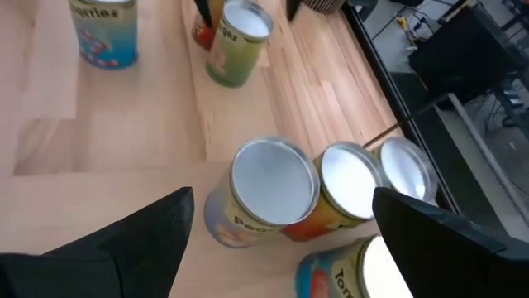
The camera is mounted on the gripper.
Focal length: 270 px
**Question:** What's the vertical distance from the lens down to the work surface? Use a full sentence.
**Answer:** The lens's height over the work surface is 11.9 inches.

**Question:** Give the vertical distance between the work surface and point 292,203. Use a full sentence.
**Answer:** Point 292,203 is 5.5 inches above the work surface.

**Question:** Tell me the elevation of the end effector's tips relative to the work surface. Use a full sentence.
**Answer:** To bring its tips level with the work surface, the hand must descend 8.3 inches.

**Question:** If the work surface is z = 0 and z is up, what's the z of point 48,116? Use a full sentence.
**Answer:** Point 48,116 is 0.0 inches above the work surface.

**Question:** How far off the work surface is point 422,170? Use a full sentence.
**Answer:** Relative to the work surface, the height of point 422,170 is 5.5 inches.

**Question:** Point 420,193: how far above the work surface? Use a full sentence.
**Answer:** Relative to the work surface, the height of point 420,193 is 5.6 inches.

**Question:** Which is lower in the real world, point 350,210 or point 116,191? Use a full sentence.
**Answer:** Of point 350,210 and point 116,191, point 116,191 is lower.

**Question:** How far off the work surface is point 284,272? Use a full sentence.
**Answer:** Relative to the work surface, the height of point 284,272 is 1.7 inches.

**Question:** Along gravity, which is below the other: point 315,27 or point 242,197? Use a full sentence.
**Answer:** Of point 315,27 and point 242,197, point 315,27 is lower.

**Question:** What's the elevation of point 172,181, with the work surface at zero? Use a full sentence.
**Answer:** Point 172,181 is 1.8 inches above the work surface.

